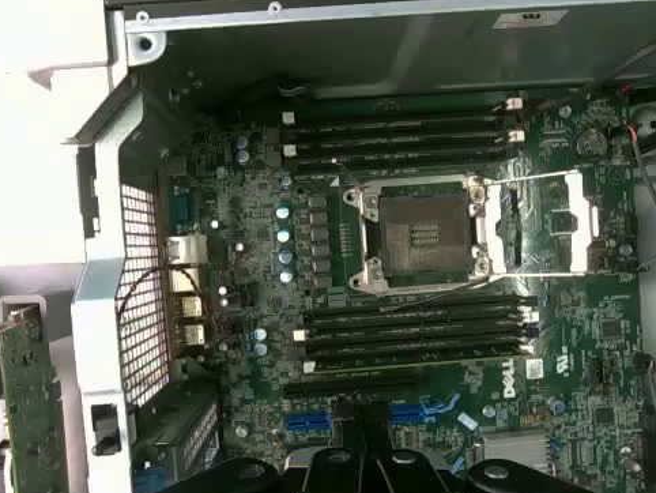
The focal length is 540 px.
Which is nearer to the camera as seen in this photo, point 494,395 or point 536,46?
point 536,46

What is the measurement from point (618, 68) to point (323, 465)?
1.056 feet

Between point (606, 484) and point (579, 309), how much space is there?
121 mm

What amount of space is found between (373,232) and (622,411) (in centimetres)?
20.8

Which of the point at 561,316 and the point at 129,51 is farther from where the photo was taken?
the point at 561,316

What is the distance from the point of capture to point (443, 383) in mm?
353

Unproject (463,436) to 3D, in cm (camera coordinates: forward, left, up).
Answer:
(35.4, -9.0, -12.7)

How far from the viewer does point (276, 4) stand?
0.203 m

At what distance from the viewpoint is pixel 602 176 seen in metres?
0.355

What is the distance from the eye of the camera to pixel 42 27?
0.201m

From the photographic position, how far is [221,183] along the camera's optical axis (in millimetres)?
351

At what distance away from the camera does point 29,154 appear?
0.369 m

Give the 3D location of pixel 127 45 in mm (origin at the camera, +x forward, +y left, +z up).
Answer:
(203, 76, 76)

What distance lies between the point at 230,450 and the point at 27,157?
24.3 centimetres

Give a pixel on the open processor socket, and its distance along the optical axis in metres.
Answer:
(421,232), 0.351 metres

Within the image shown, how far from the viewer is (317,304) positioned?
351 millimetres

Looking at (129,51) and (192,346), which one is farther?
(192,346)

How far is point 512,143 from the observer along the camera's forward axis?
34.2 cm
